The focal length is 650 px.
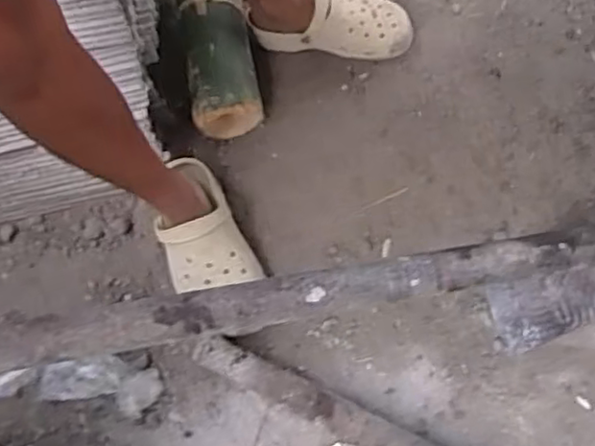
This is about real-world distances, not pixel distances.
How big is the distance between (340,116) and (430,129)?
0.141m

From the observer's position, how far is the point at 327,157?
0.969 meters

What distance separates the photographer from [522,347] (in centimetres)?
80.8

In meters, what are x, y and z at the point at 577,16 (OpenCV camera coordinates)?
(0.463, -0.343, 1.005)

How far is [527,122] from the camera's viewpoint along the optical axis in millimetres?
947

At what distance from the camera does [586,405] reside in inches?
30.59

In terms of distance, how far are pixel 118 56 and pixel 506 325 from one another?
1.963ft

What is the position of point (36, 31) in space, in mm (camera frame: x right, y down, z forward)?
(-198, -150, 535)

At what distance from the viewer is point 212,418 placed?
0.842 m

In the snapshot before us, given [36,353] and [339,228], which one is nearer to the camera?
[36,353]

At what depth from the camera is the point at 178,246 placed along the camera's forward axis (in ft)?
2.877

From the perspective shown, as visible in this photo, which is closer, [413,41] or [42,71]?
[42,71]

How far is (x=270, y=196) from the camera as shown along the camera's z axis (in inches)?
37.48

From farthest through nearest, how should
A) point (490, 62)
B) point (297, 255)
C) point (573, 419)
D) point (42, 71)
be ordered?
point (490, 62) > point (297, 255) > point (573, 419) > point (42, 71)

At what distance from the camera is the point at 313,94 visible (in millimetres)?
1021

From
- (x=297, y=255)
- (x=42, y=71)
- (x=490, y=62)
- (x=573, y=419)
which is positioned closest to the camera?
(x=42, y=71)

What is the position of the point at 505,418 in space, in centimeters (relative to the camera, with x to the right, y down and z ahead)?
(25.7, 24.2, 78.7)

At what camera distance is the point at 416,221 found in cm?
91.0

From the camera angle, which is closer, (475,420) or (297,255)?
(475,420)

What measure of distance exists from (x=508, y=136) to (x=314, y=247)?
0.339 metres

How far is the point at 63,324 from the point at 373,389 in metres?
0.396

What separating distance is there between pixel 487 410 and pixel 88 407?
1.626 feet

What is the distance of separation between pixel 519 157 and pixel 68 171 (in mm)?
637
